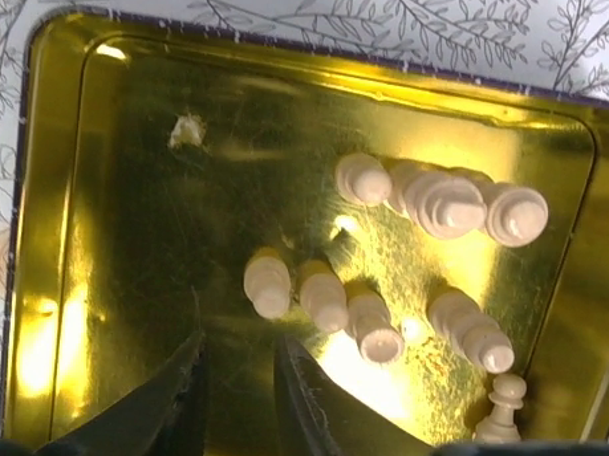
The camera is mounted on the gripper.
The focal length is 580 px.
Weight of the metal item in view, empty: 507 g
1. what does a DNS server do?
It translates domain names into IP addresses.
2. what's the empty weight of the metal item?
It weighs 507 g when empty.
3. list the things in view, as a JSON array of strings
["gold metal tray", "cream chess pieces", "white cloth with leafy line pattern", "dark gripper fingers"]
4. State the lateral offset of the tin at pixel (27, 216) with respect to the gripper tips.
0.056 m left
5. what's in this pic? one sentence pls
Several cream-coloured chess pieces sit in a shiny gold metal tray, with dark gripper fingers at the bottom edge.
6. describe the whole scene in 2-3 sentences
A shiny gold tray lies on a white surface with a grey leafy line pattern. Cream chess pieces stand in it, mostly towards the right side, and bright reflections show on the metal. Dark gripper fingers reach in from the bottom edge.
